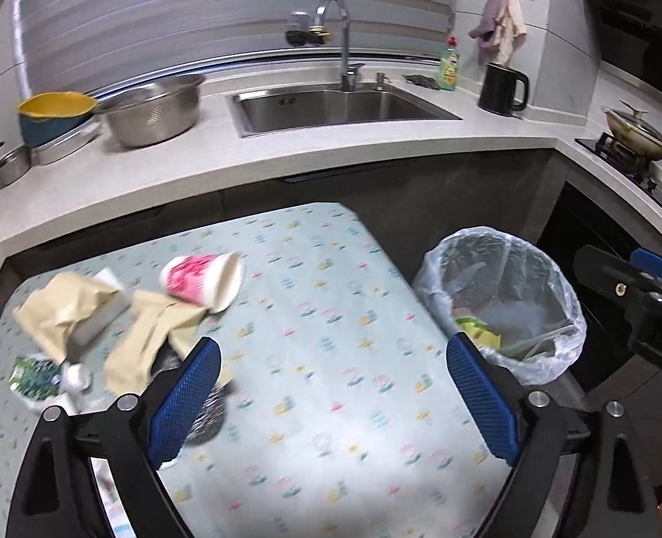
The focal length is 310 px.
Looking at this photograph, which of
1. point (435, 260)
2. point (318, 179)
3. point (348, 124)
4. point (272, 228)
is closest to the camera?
point (435, 260)

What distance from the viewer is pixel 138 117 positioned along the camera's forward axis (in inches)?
19.03

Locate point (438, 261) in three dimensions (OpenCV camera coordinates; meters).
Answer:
(0.145, -0.009, 0.396)

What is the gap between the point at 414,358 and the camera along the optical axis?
1.004 ft

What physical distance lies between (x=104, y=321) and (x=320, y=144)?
0.453m

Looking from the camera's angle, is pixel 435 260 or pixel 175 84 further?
pixel 175 84

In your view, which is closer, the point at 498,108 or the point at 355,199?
the point at 355,199

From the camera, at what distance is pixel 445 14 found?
89.6 cm

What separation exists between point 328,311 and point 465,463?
224 millimetres

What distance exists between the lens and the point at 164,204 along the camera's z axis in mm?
460

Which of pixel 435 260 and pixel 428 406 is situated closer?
pixel 428 406

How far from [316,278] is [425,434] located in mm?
225

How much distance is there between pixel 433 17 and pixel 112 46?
1.220 m

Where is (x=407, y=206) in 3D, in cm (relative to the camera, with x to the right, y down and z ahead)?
(18.1, -14.8, 70.4)

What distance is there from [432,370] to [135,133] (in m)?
0.686

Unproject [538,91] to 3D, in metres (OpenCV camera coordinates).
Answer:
(0.726, -0.604, 0.752)

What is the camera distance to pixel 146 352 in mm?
264

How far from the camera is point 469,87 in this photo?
1001mm

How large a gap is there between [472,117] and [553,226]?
516mm

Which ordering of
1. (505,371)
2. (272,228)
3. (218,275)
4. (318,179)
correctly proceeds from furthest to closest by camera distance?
(318,179)
(272,228)
(218,275)
(505,371)

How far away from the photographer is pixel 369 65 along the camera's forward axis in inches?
37.34

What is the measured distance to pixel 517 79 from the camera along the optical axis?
70.7 cm

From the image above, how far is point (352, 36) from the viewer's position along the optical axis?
0.888 meters
